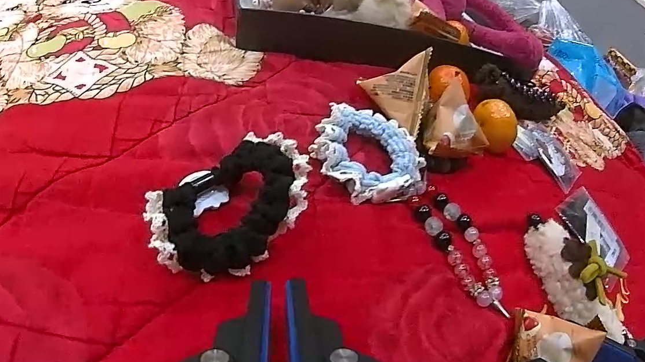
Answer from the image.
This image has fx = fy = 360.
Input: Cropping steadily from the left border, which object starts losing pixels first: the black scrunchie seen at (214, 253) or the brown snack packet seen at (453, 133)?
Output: the black scrunchie
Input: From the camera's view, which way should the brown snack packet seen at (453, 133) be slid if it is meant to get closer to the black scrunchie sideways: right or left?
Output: left
